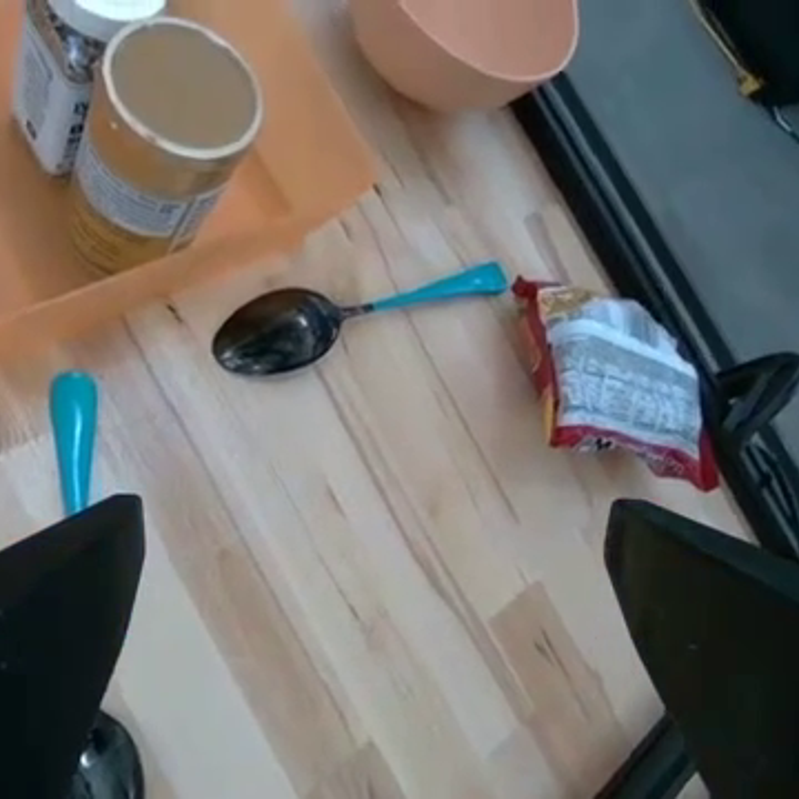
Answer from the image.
From the tips of the fingers, how far forward along the approach axis is the blue spoon near (x=278, y=334)? I need it in cm. Answer in JSON.
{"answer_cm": 25.9}
Distance, please: fingertips to the seasoning jar near (x=56, y=69). I need it in cm. Answer in JSON.
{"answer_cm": 25.4}
The blue spoon near (x=278, y=334) is on the left or the right of the end effector? Answer in JSON.
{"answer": "left"}
Can you confirm the tan-lidded jar near (x=174, y=112) lies to the right of the end effector? Answer in JSON.
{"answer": false}
Should the hand be moved left or right to match up with the teal spoon near (x=72, y=389)? Answer in JSON.
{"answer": "left"}
Work out how far the tan-lidded jar near (x=174, y=112) is from the camera's viewpoint. I need it in cm. Answer in JSON.
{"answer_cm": 25.4}
